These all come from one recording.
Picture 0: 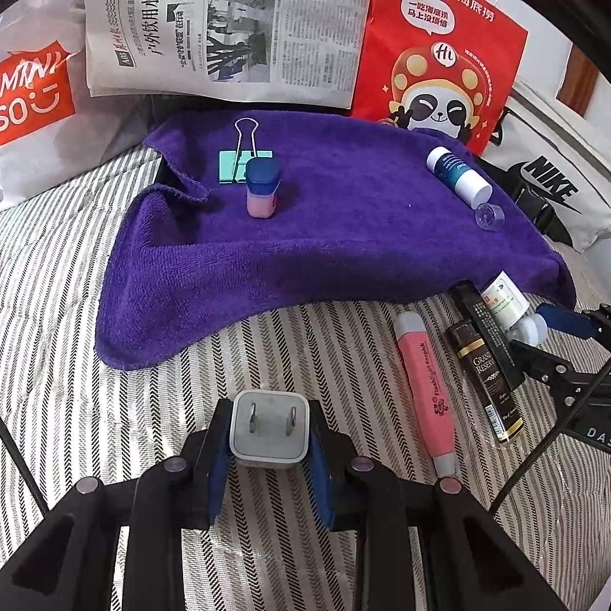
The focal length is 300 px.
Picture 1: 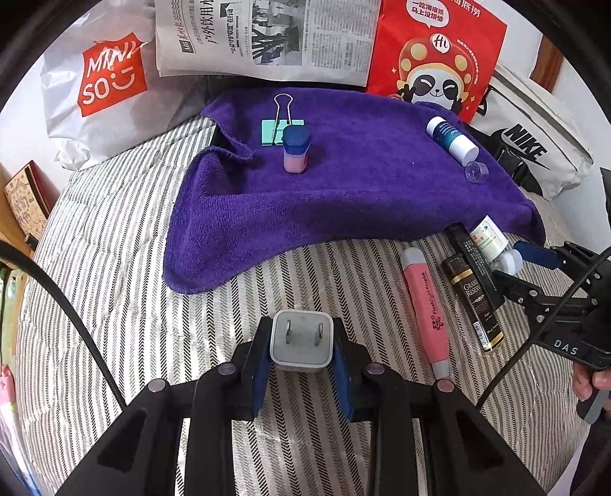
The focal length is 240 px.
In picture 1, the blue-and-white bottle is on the right.
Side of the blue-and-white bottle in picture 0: right.
